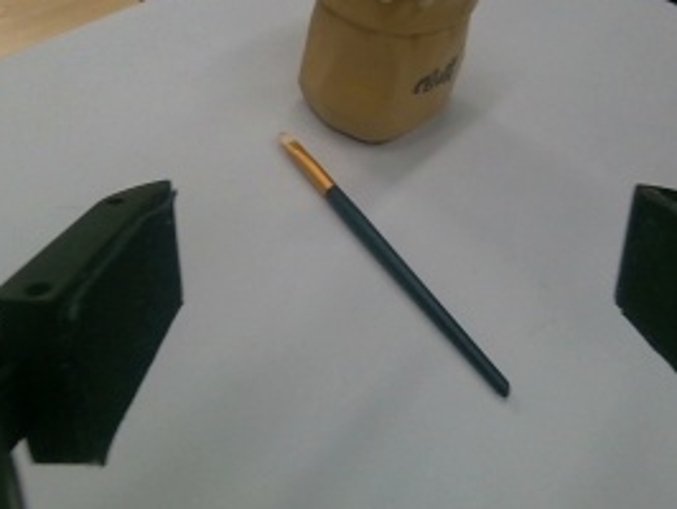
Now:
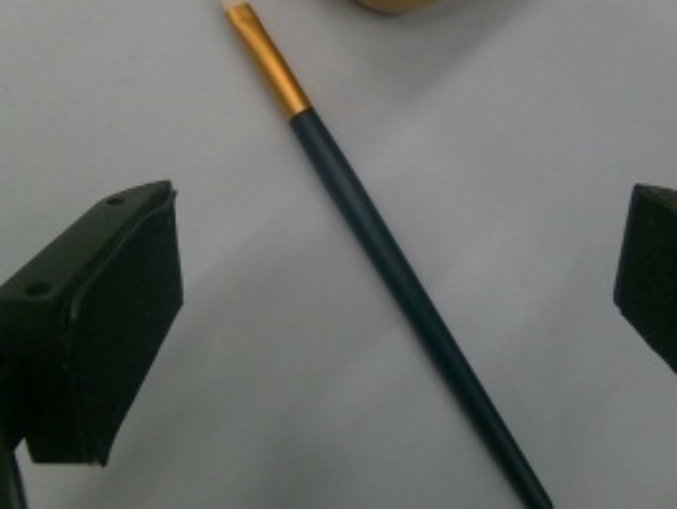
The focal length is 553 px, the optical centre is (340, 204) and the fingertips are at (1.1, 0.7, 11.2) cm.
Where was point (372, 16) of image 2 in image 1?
[366, 145]
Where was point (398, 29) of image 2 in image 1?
[382, 152]
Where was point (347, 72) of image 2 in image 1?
[355, 172]
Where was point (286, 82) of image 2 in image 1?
[320, 174]
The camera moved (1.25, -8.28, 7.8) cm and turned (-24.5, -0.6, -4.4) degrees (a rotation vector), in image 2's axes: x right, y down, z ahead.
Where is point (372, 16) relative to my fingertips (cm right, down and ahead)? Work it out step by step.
Match in image 1: (366, 145)
Lens distortion: small
With the camera's turn undone = (366, 145) rotated by (24.5, 0.6, 4.4) degrees = (392, -120)
Parallax in y = -120 - 16 = -136 px
Pixels from centre = -120 - 204 = -324 px
Depth = (focal length * move down - pixels from centre * move ahead) / parallax = (553 * (-8.28) - (-324) * 7.8) / (-136) = (-4578.84 - (-2527.2)) / (-136) = -2051.64 / (-136) = 15.1 cm
Right of the camera = (x - centre x) * depth / focal length = (372 - 340) * 15.1 / 553 = 0.9 cm
Down from the camera = (y - centre y) * depth / focal length = (16 - 204) * 15.1 / 553 = -5.1 cm
From the fingertips = (right, down, depth) - fingertips = (0.9, -5.1, 15.1) - (1.1, 0.7, 11.2) = (-0.2, -5.8, 3.9) cm
Is that point where the fingertips would close? no
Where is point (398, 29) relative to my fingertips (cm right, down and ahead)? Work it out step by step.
Match in image 1: (382, 152)
Lens distortion: small
With the camera's turn undone = (382, 152) rotated by (24.5, 0.6, 4.4) degrees = (409, -109)
Parallax in y = -109 - 29 = -138 px
Pixels from centre = -109 - 204 = -313 px
Depth = (focal length * move down - pixels from centre * move ahead) / parallax = (553 * (-8.28) - (-313) * 7.8) / (-138) = (-4578.84 - (-2441.4)) / (-138) = -2137.44 / (-138) = 15.5 cm
Right of the camera = (x - centre x) * depth / focal length = (398 - 340) * 15.5 / 553 = 1.6 cm
Down from the camera = (y - centre y) * depth / focal length = (29 - 204) * 15.5 / 553 = -4.9 cm
From the fingertips = (right, down, depth) - fingertips = (1.6, -4.9, 15.5) - (1.1, 0.7, 11.2) = (0.5, -5.6, 4.3) cm
Is that point where the fingertips would close? no
